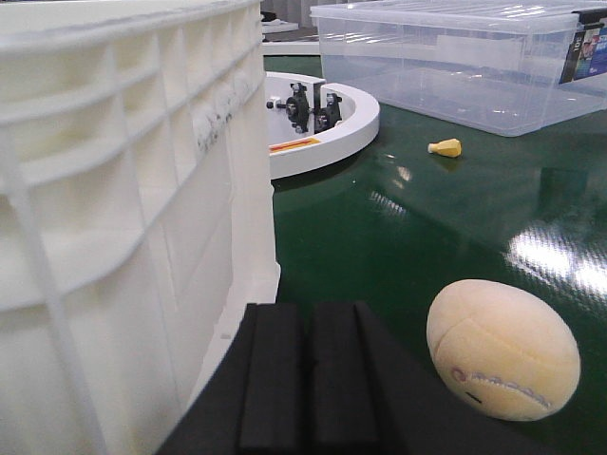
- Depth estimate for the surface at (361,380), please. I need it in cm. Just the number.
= 8.7
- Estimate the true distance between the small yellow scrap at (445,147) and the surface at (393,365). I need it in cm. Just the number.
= 61.4
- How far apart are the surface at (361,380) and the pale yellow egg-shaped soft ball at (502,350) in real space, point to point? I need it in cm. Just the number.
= 18.7
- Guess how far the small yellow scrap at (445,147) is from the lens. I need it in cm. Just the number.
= 65.7
